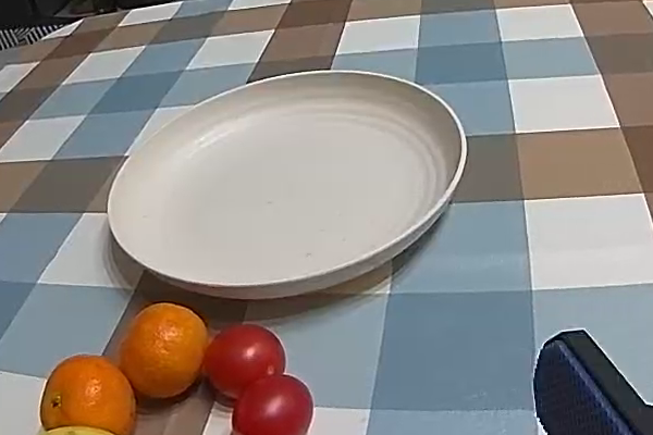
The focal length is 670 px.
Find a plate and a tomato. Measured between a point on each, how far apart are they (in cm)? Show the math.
Plate: at (285, 186), depth ≈ 38.1 cm
Tomato: at (243, 352), depth ≈ 25.4 cm
Difference in the image plane ≈ 6.3 cm
Depth difference = 38.1 - 25.4 = 12.7 cm
Distance = √(difference in the image plane² + depth difference²) = √(6.3² + 12.7²) = 14.2 cm
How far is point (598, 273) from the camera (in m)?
0.27
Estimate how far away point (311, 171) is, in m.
0.39
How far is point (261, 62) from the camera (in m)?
0.54
